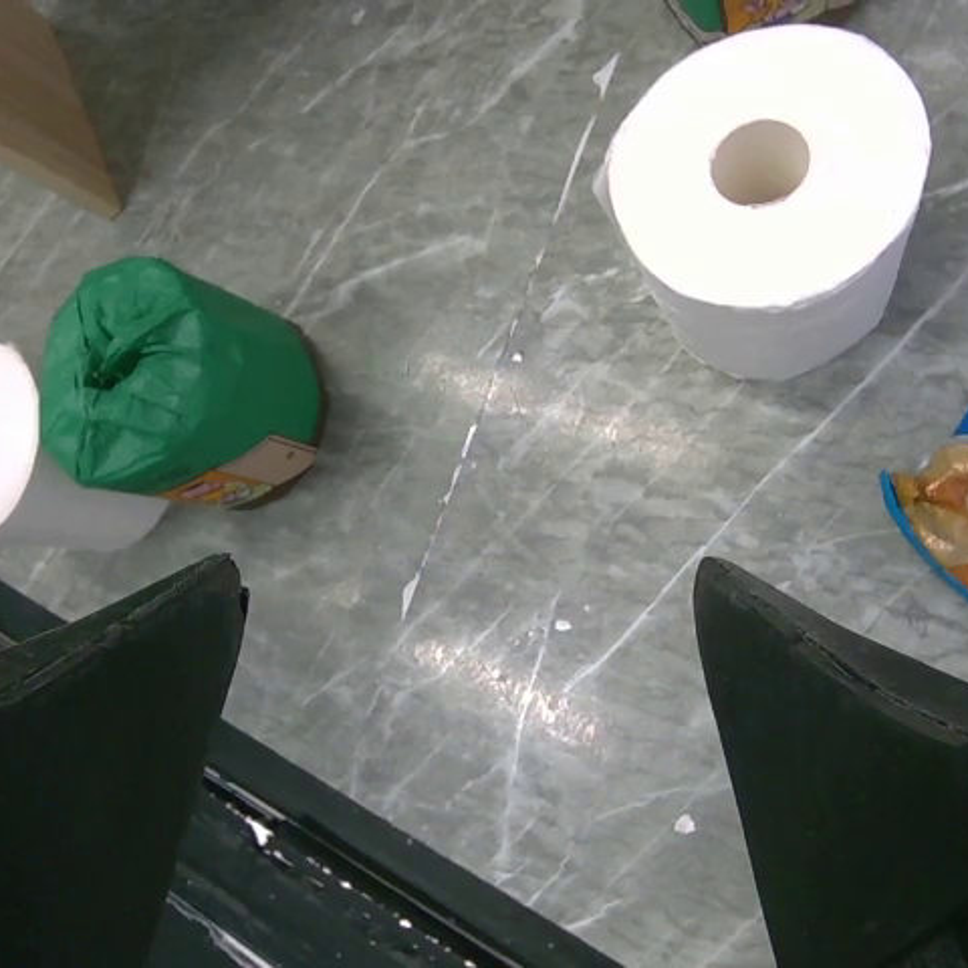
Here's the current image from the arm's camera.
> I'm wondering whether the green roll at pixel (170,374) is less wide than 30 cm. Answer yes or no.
yes
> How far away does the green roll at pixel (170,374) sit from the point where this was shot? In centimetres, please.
36.1 cm
